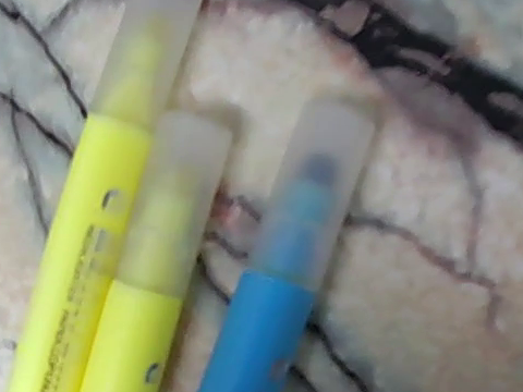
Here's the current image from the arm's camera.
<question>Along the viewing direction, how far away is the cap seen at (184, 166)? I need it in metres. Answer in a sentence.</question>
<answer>Looking through the camera, the cap seen at (184, 166) is about 0.145 metres away.</answer>
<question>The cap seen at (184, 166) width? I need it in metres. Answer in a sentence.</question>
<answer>The true width of the cap seen at (184, 166) is 0.014 metres.</answer>
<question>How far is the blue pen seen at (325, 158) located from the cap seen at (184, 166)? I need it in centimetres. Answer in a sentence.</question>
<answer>The cap seen at (184, 166) lies at a distance from the blue pen seen at (325, 158) of about 2.8 centimetres.</answer>
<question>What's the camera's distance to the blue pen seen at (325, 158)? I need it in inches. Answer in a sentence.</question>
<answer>In camera coordinates, the blue pen seen at (325, 158) has a depth of 5.8 inches.</answer>
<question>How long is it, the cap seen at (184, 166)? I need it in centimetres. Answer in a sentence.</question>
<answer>The estimate for the length of the cap seen at (184, 166) is 3.6 centimetres.</answer>
